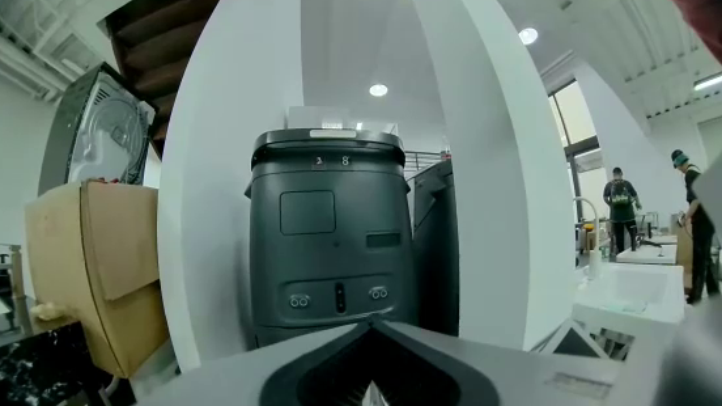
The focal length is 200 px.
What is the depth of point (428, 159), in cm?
595.1
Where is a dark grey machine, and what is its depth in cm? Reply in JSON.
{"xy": [328, 236], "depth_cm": 54.5}
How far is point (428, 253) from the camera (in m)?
0.903
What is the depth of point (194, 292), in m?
0.431
